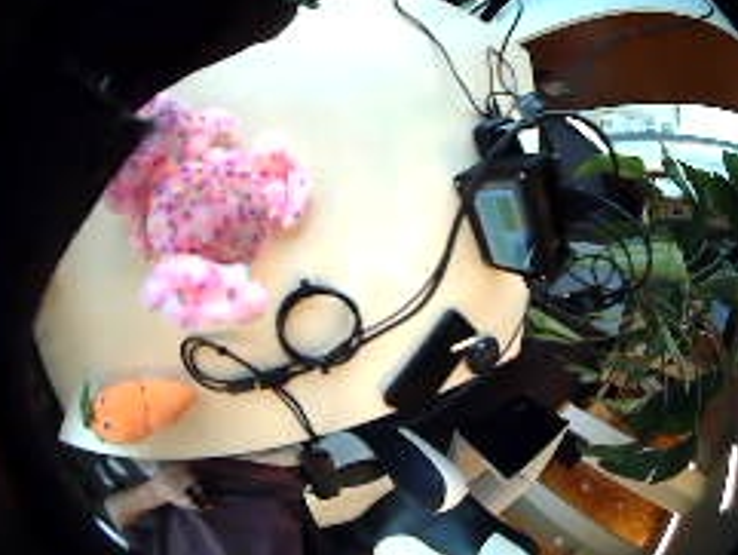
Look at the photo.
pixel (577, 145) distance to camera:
119.3 centimeters
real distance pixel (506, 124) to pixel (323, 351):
33.4 centimeters
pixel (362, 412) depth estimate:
28.2 centimeters
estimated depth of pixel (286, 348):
21.5 centimeters
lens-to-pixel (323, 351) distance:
24.2 centimeters
